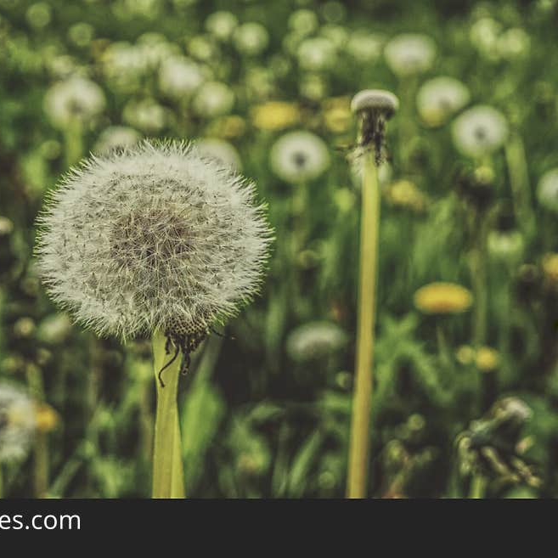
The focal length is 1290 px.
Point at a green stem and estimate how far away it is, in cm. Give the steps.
Pixel: (365, 331)
Endpoints: (357, 497), (373, 153)
Apparent span = √((373 − 357)² + (497 − 153)²) = 344 px
Actual span ≈ 11.1 cm
Distance = focal length × actual span ÷ apparent span = 1290 × 11.1 ÷ 344 = 41.6 cm
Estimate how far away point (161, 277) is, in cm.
33.8
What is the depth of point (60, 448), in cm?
56.8
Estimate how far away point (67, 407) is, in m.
0.60
